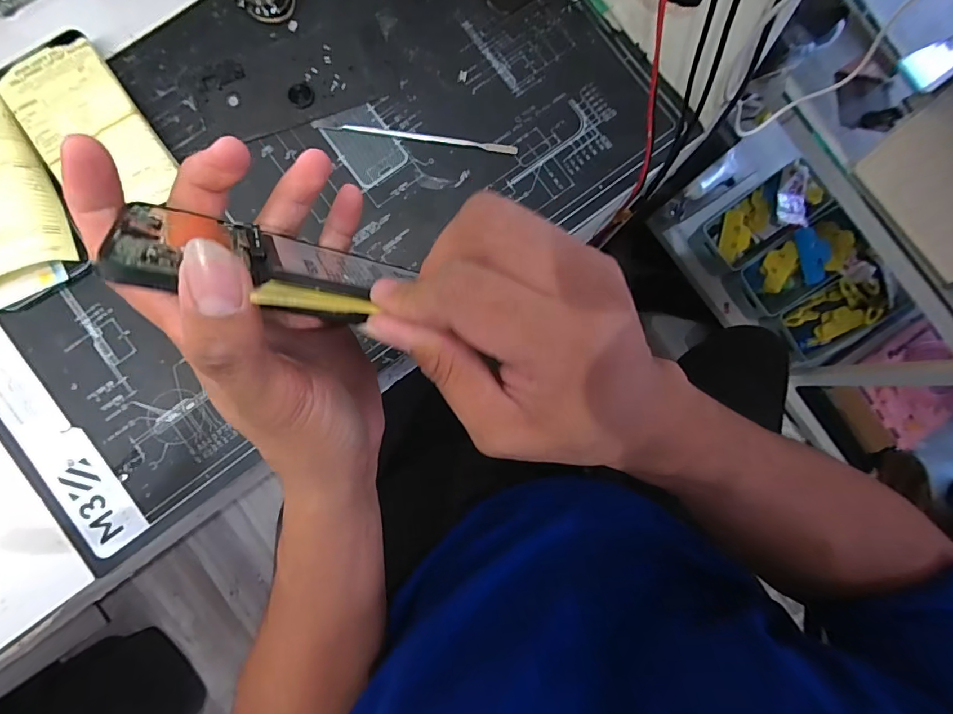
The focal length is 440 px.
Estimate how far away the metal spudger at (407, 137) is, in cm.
36.7
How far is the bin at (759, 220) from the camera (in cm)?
82.1
